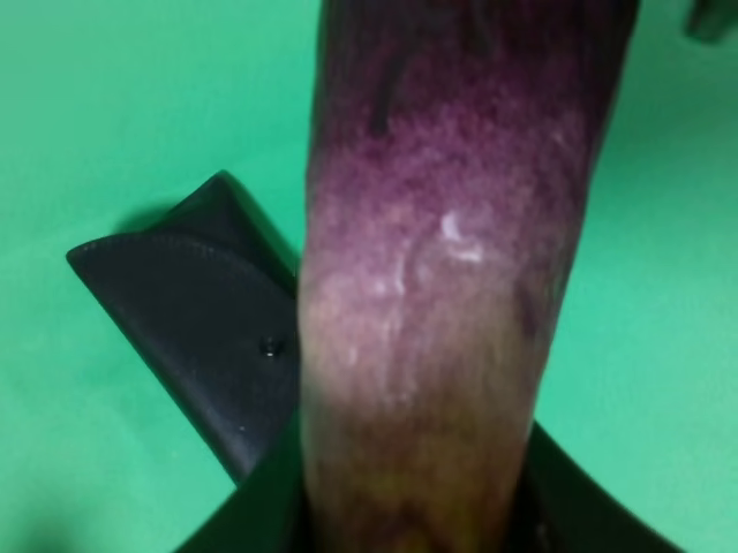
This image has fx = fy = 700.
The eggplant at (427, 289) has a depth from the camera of 67 mm.
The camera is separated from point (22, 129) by 173 mm.
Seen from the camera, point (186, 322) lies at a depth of 169 mm.
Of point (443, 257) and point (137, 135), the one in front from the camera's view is point (443, 257).
